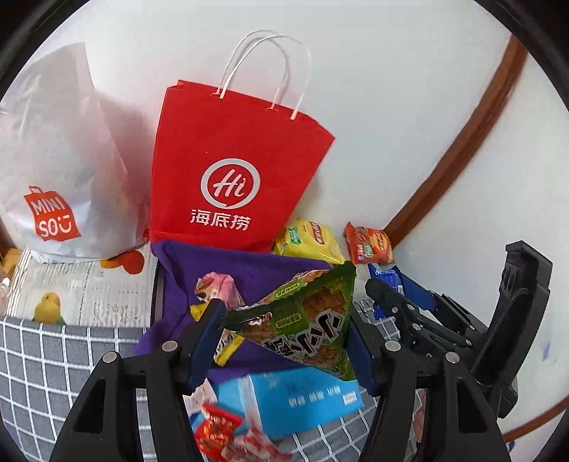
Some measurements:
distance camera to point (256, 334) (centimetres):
10.4
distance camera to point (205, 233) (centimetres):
34.6
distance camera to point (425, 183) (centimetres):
55.4
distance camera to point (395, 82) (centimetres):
30.1
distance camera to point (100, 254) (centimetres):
26.1
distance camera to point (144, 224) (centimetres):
33.4
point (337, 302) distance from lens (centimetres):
8.6
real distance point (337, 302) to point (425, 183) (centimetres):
67.4
